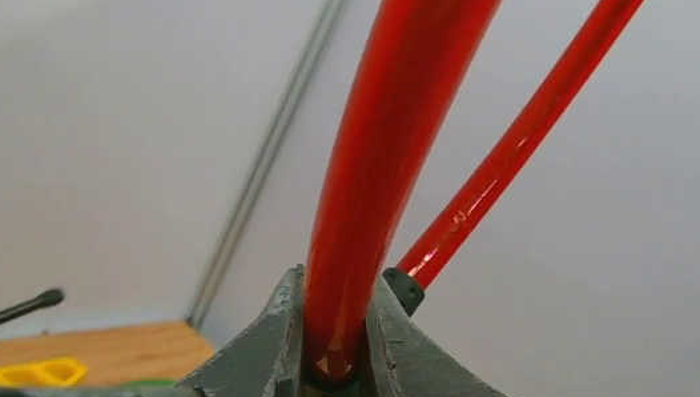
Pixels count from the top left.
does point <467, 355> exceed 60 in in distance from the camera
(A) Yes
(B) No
B
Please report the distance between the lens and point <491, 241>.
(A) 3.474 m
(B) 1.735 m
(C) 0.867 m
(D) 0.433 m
C
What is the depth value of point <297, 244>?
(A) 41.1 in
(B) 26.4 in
A
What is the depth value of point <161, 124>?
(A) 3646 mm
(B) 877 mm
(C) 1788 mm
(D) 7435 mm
B
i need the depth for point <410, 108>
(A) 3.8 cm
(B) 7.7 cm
B
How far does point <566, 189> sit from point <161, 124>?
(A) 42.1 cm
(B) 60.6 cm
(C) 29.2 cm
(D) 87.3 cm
B
